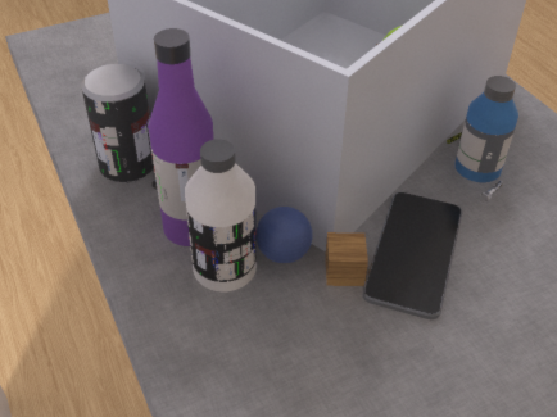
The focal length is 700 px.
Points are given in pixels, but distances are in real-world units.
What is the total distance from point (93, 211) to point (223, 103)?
0.196 meters

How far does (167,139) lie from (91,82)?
0.493ft

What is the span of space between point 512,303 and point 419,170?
19.9cm

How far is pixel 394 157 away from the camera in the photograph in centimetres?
73.7

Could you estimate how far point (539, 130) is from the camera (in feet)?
2.846

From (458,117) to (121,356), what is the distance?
1099 millimetres

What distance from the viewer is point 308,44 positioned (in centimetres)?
99.5

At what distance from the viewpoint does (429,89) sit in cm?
72.7

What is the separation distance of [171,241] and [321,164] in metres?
0.188

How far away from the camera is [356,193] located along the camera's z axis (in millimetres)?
695

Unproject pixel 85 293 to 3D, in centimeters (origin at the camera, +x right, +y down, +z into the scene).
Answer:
(-49.4, 21.6, 178.7)

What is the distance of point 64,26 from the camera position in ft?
3.376

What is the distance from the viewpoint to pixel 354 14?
1028 millimetres

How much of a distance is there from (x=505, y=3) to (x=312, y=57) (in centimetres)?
33.2

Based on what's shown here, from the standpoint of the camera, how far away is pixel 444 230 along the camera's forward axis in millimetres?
736

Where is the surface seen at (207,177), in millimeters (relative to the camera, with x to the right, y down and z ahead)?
(-62, -27, 603)

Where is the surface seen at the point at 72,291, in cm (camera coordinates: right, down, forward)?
(-52.8, 21.4, 178.9)

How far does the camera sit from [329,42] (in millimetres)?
997
